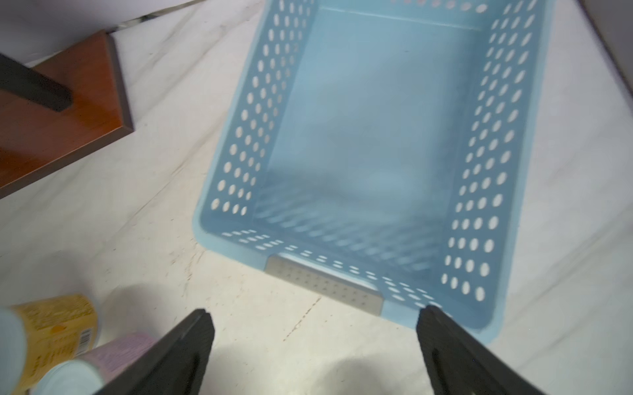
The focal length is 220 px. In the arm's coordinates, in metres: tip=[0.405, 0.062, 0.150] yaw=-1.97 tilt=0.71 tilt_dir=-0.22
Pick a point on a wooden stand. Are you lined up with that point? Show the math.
Wooden stand: pixel (89, 129)
Where the gripper would land if lowered straight down: (326, 295)
Error right in the image ≈ -0.307 m
Error up in the image ≈ 0.162 m
Image right, in the arm's axes = (cos(yaw), sin(yaw)) = (cos(-1.97), sin(-1.97)) = (-0.389, -0.921)
Image up, in the arm's axes = (-sin(yaw), cos(yaw)) = (0.921, -0.389)
Move = error right · image right + error up · image up = -0.307 · (-0.389, -0.921) + 0.162 · (0.921, -0.389) = (0.269, 0.220) m
Target = tip + move = (0.405, 0.062) + (0.269, 0.220) = (0.674, 0.282) m
Distance to move = √(0.269² + 0.220²) = 0.348 m
Lined up (within 0.02 m)? 0.348 ≥ 0.02, so no
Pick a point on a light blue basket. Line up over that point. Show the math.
Light blue basket: pixel (387, 95)
Where the gripper would land if lowered straight down: (326, 295)
Error right in the image ≈ 0.063 m
Error up in the image ≈ 0.185 m
Image right, in the arm's axes = (cos(yaw), sin(yaw)) = (cos(-1.97), sin(-1.97)) = (-0.389, -0.921)
Image up, in the arm's axes = (-sin(yaw), cos(yaw)) = (0.921, -0.389)
Move = error right · image right + error up · image up = 0.063 · (-0.389, -0.921) + 0.185 · (0.921, -0.389) = (0.146, -0.130) m
Target = tip + move = (0.405, 0.062) + (0.146, -0.130) = (0.551, -0.068) m
Distance to move = √(0.146² + (-0.130)²) = 0.195 m
Already lined up (within 0.02 m)? 0.195 ≥ 0.02, so no
